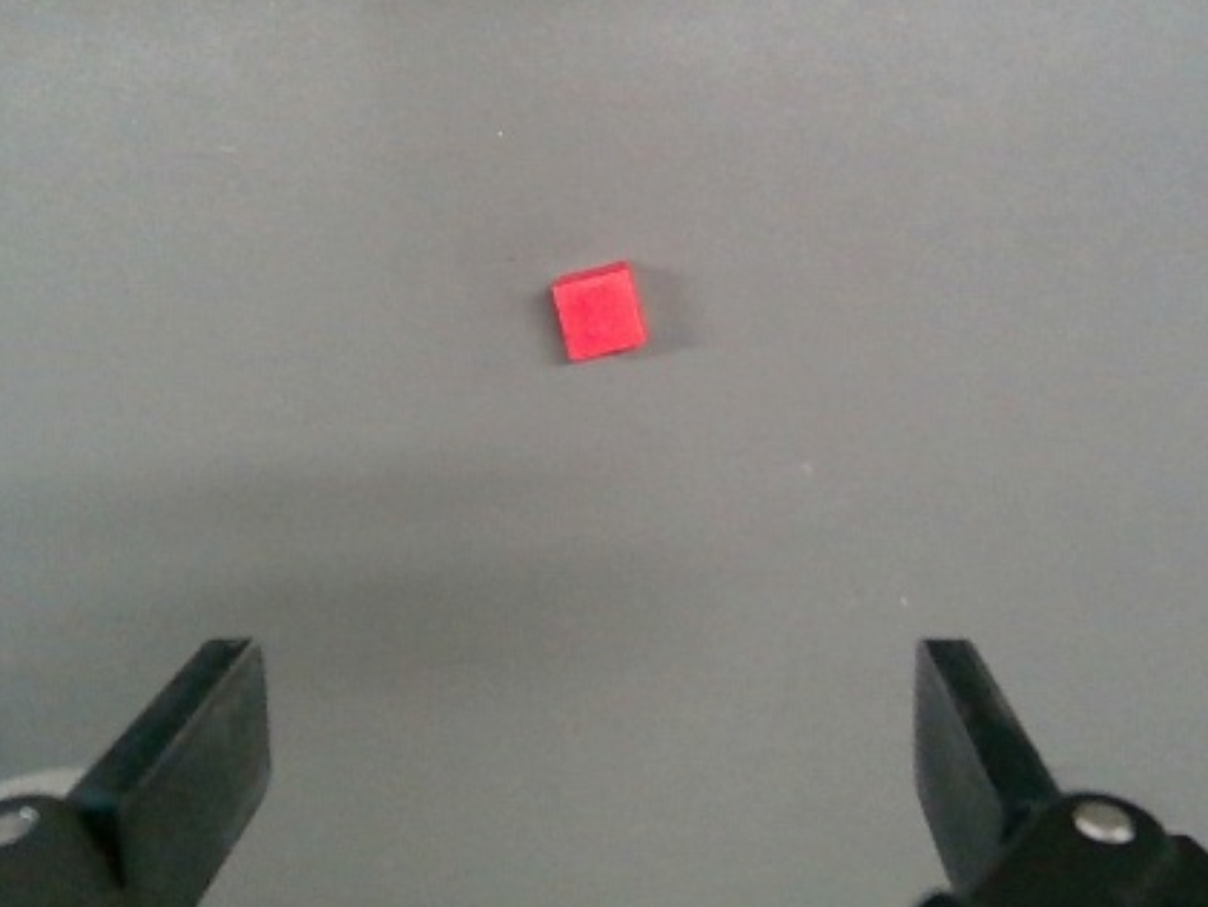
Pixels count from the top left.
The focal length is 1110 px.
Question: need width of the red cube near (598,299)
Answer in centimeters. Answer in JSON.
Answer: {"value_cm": 3.8}

